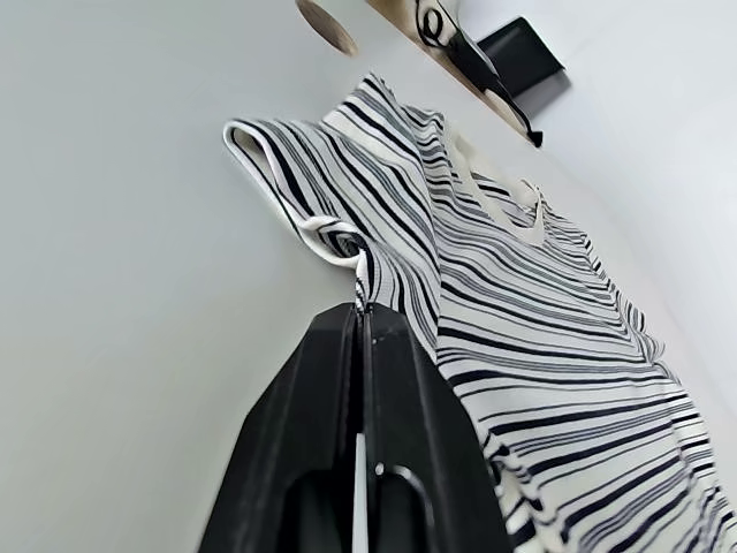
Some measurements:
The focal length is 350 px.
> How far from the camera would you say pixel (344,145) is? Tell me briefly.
Approximately 16.3 cm.
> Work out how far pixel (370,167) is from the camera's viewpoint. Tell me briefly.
Estimated at 16.6 cm.
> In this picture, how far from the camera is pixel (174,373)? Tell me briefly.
I'd say 8.4 cm.
